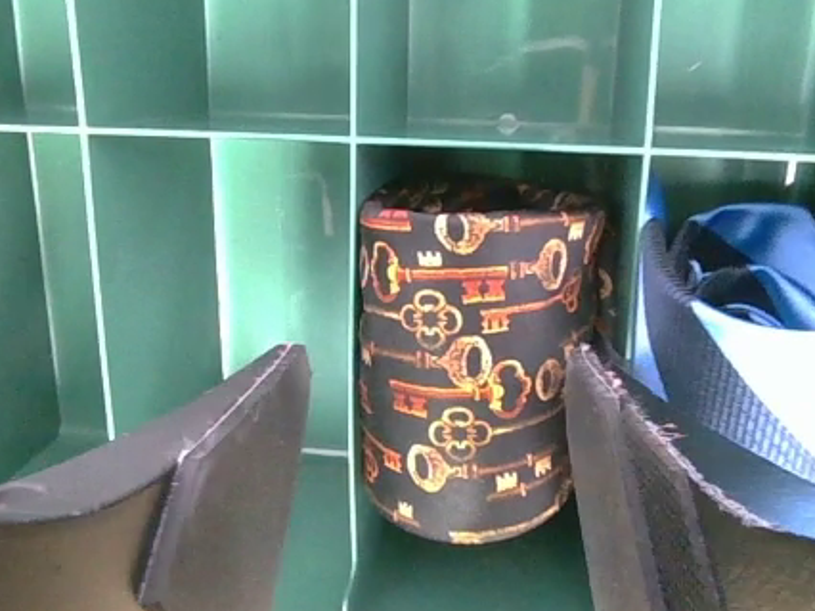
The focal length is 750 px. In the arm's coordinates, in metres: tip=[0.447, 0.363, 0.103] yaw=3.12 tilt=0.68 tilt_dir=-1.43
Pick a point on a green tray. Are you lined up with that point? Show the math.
Green tray: at (140, 50)
Going straight down, the gripper lands at: (432, 369)
Error right in the picture ≈ -0.076 m
Error up in the picture ≈ 0.065 m
Picture right, in the arm's axes = (cos(yaw), sin(yaw)) = (cos(3.12), sin(3.12)) = (-1.000, 0.022)
Picture up, in the arm's axes = (-sin(yaw), cos(yaw)) = (-0.022, -1.000)
Move = error right * picture right + error up * picture up = -0.076 * (-1.000, 0.022) + 0.065 * (-0.022, -1.000) = (0.075, -0.067) m
Goal = tip + move = (0.447, 0.363) + (0.075, -0.067) = (0.522, 0.296) m
Length of the move = sqrt(0.075^2 + (-0.067)^2) = 0.101 m
Lined up (within 0.02 m)? 0.101 >= 0.02, so no
